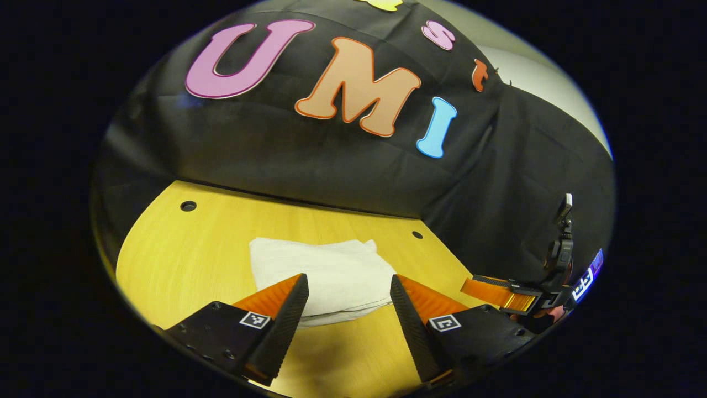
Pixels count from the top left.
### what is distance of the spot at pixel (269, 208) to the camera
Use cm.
Approx. 46.7 centimeters.

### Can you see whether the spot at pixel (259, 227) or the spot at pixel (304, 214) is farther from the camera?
The spot at pixel (304, 214).

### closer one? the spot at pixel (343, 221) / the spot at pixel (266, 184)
The spot at pixel (266, 184).

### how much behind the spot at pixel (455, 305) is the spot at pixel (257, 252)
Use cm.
Approx. 20.4 centimeters.

